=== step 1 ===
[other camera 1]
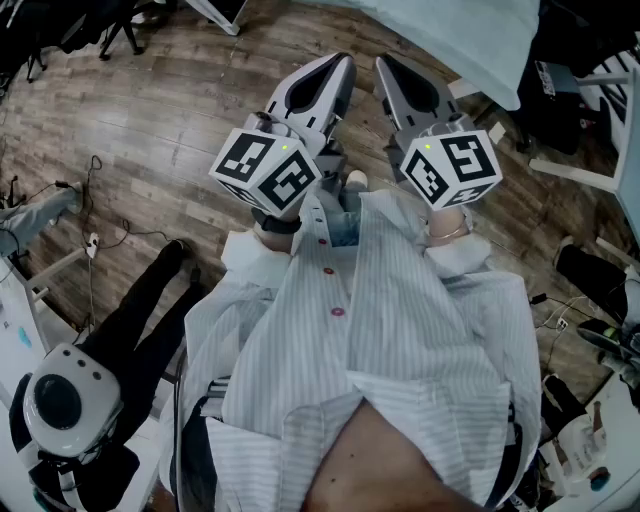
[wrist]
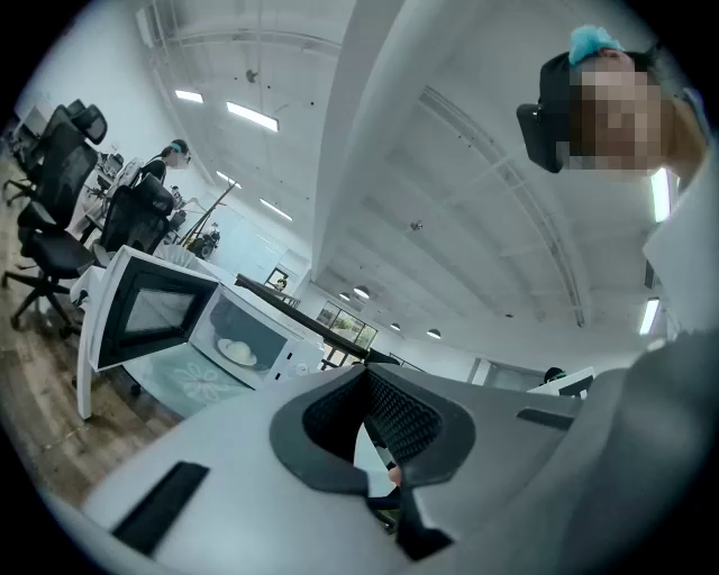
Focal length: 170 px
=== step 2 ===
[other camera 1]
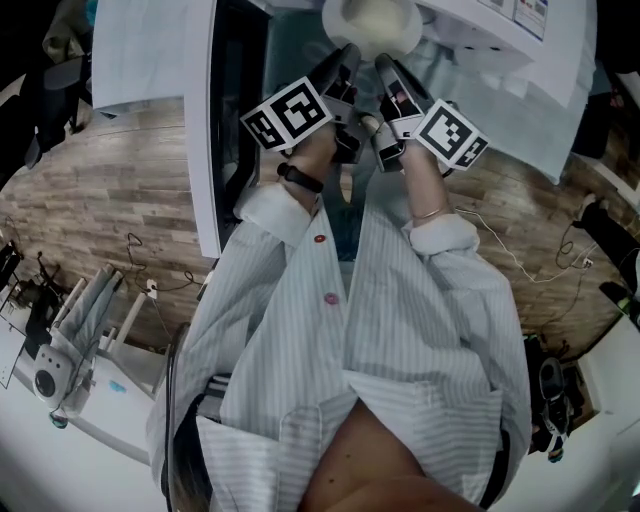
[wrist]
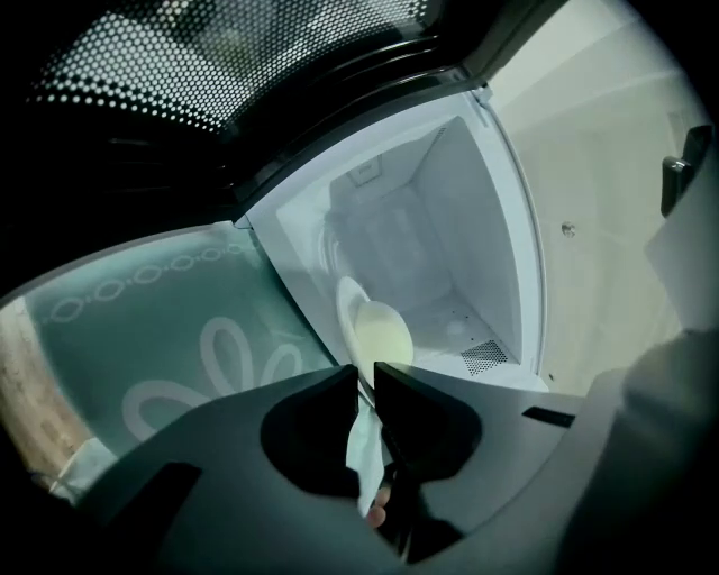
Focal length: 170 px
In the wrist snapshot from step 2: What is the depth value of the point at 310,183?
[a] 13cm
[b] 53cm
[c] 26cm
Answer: a
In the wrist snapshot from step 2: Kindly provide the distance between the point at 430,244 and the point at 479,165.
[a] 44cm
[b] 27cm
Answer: b
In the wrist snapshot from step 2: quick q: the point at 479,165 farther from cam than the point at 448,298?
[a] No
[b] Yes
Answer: a
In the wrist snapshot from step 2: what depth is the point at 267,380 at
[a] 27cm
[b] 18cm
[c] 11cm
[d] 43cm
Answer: c
